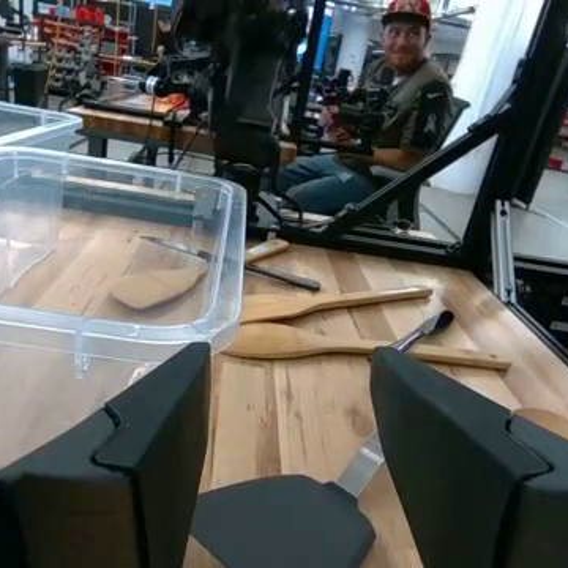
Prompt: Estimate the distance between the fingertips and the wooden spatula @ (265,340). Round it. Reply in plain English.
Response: The gap from the gripper tips to the wooden spatula @ (265,340) is around 39 cm.

